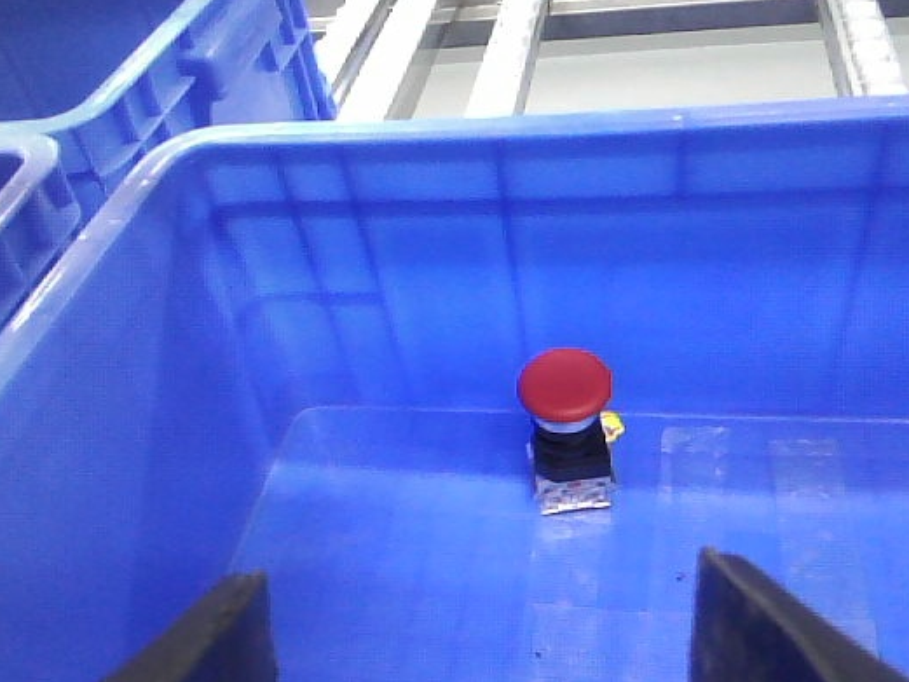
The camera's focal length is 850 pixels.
Is the tool tip left of the box at x=257, y=375? True or false?
False

Looking at the gripper, is the red button at x=564, y=384 off to its left or its right? Use a full sentence.
To grasp the red button at x=564, y=384, the jaws have to slide right.

Would the red button at x=564, y=384 remain out ahead of the end effector after it moves 0.16 m forward? True or false?
True

Compute the depth of the box at x=257, y=375 in camera coordinates. Use a full sentence.
In camera coordinates, the box at x=257, y=375 has a depth of 0.411 m.

